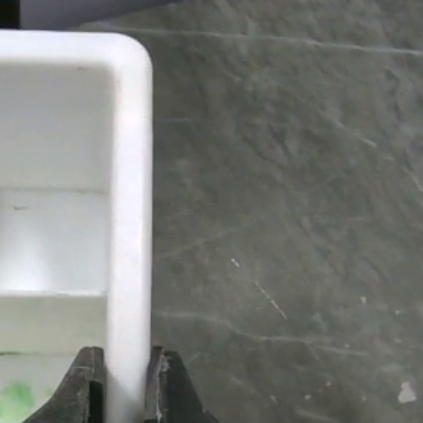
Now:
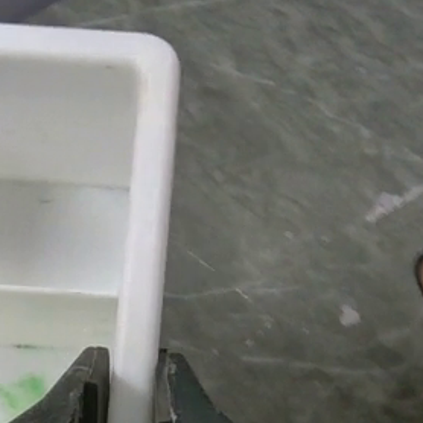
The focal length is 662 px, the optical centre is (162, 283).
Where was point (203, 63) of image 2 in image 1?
[310, 105]
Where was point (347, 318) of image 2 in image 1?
[405, 396]
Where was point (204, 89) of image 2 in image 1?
[306, 131]
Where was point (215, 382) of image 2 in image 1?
out of view
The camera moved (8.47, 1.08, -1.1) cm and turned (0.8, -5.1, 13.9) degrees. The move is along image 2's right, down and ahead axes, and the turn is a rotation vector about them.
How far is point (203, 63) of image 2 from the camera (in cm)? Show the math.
Same point in image 1: (310, 105)
Lens distortion: small
Without the rotation = (310, 105) rotated by (-0.8, 5.1, -13.9) degrees = (325, 73)
Parallax in x = 325 − 203 = 122 px
Pixels from centre = 325 − 162 = 163 px
Depth = (focal length × move right − pixels from centre × move ahead) ÷ parallax = (662 × 8.47 − 163 × (-1.1)) ÷ 122 = (5607.14 − (-179.3)) ÷ 122 = 5786.44 ÷ 122 = 47.4 cm
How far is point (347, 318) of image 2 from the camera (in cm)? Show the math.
Same point in image 1: (405, 396)
Lens distortion: small
Without the rotation = (405, 396) rotated by (-0.8, 5.1, -13.9) degrees = (497, 338)
Parallax in x = 497 − 347 = 150 px
Pixels from centre = 497 − 162 = 335 px
Depth = (focal length × move right − pixels from centre × move ahead) ÷ parallax = (662 × 8.47 − 335 × (-1.1)) ÷ 150 = (5607.14 − (-368.5)) ÷ 150 = 5975.64 ÷ 150 = 39.8 cm
